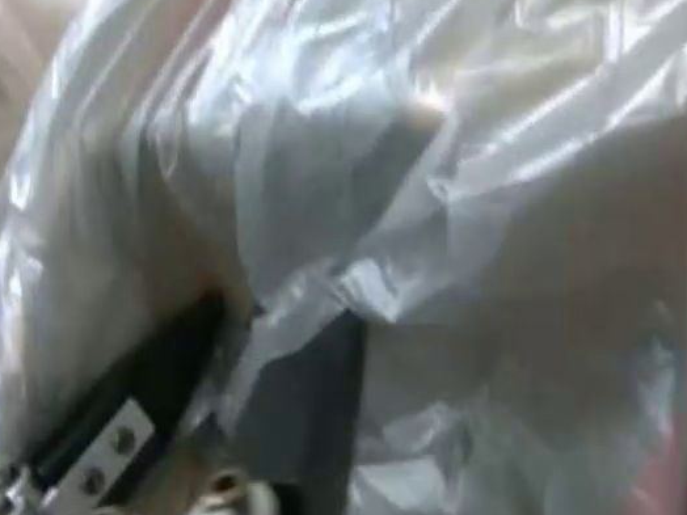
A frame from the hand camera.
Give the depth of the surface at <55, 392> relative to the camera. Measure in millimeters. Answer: 153
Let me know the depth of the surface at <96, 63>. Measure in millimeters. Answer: 128
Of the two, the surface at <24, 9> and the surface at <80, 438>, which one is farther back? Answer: surface at <24, 9>
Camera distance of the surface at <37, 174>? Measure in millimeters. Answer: 138
